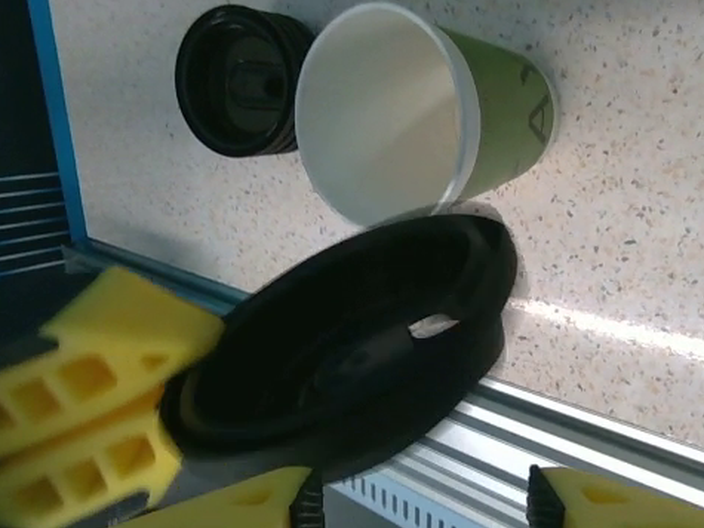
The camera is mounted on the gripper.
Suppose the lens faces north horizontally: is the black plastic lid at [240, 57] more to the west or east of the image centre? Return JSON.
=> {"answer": "west"}
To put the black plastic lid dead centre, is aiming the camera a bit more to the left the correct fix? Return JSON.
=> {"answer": "yes"}
